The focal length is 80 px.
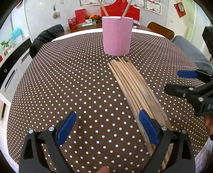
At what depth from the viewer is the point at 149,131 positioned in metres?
0.072

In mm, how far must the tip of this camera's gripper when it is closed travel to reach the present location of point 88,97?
39

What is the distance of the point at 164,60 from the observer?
0.692 feet

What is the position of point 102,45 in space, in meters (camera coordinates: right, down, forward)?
(-0.018, -0.155, 0.259)

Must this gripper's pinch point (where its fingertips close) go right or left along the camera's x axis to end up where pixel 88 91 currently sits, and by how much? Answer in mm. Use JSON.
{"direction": "left", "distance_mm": 33}

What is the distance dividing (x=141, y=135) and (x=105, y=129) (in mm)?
54

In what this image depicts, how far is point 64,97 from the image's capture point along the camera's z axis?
14.0 cm

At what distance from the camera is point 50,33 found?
446mm

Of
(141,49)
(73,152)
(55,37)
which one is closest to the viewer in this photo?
(73,152)

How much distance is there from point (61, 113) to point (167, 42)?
622 millimetres

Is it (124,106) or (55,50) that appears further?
(55,50)

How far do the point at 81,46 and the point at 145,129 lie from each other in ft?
0.988

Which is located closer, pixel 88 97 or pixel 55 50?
pixel 88 97

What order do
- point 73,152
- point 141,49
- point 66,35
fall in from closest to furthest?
point 73,152 < point 141,49 < point 66,35

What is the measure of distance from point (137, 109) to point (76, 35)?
0.483 m

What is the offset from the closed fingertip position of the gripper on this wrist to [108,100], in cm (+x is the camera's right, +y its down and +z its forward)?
(0.3, -1.6, 0.4)

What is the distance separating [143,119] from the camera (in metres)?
0.092

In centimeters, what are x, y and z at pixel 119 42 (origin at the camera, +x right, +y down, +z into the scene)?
(3.0, -11.7, 18.2)

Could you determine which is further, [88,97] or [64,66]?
[64,66]

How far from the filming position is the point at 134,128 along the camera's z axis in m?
0.106

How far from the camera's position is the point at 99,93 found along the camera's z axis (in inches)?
5.67

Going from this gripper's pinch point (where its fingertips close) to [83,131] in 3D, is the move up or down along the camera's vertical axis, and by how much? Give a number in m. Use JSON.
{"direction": "down", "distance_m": 0.027}

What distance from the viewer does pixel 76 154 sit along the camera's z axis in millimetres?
82

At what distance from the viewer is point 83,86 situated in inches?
6.03

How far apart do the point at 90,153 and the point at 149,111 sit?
109 millimetres

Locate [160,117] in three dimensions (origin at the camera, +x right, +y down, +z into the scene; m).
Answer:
(0.090, 0.047, 0.111)

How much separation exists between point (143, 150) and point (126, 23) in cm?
25.0
